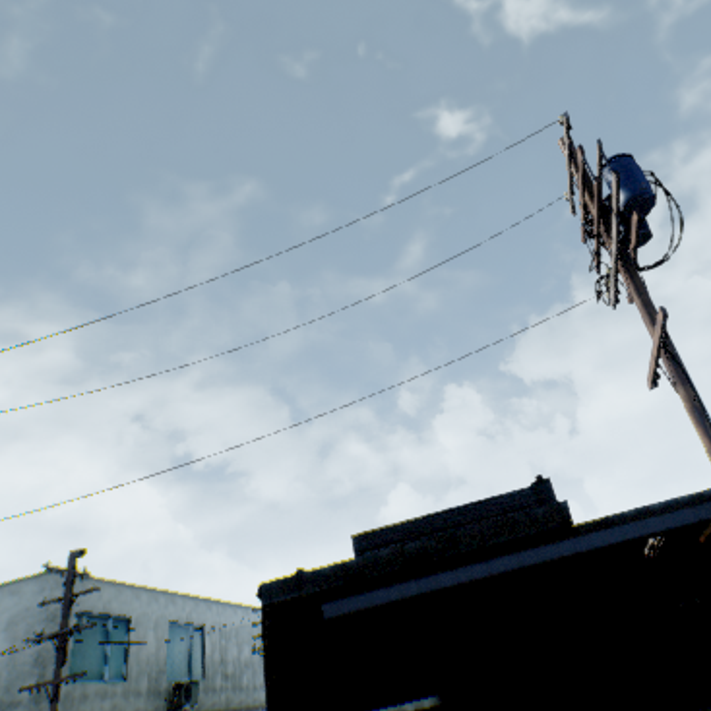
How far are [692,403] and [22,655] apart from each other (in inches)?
1032

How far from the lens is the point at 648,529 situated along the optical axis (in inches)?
664

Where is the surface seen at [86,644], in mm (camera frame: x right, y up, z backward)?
(-10360, -11029, -28002)

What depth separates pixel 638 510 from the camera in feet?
71.9

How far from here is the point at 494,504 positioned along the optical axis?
23.1 m

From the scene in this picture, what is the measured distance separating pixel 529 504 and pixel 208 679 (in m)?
21.1

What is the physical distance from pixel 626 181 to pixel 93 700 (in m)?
28.2

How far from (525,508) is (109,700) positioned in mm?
18393

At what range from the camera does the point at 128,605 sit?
3057cm

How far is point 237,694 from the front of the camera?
37453 mm

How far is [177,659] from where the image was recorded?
3346cm

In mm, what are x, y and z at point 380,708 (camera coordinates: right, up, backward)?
(883, -9425, -18853)

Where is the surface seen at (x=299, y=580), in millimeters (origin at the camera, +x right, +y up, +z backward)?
(-1551, -6753, -20987)

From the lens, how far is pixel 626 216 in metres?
8.21

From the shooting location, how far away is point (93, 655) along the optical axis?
1113 inches

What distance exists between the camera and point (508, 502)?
905 inches

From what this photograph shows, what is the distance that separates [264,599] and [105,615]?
11550mm
